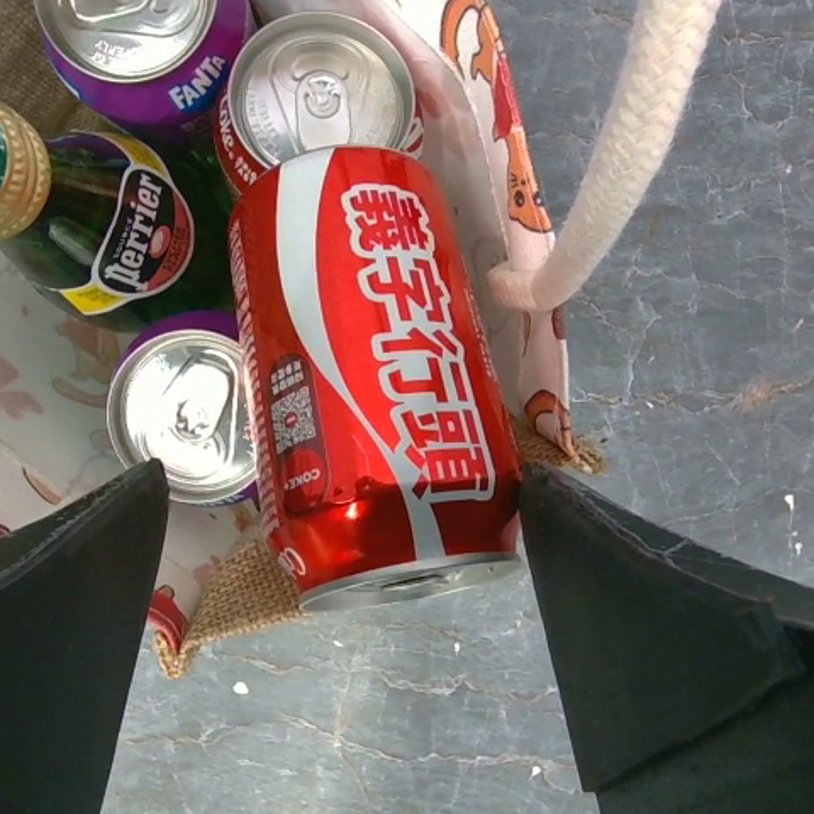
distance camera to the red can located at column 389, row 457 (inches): 5.4
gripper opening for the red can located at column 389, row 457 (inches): 2.2
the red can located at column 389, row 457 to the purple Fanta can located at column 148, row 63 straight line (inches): 5.5
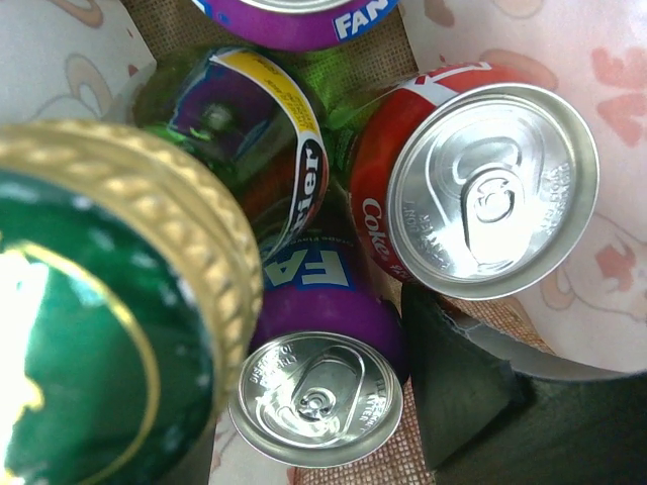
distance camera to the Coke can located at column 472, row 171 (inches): 3.7
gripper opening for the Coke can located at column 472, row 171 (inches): 2.4
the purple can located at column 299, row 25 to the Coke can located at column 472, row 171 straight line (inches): 2.0
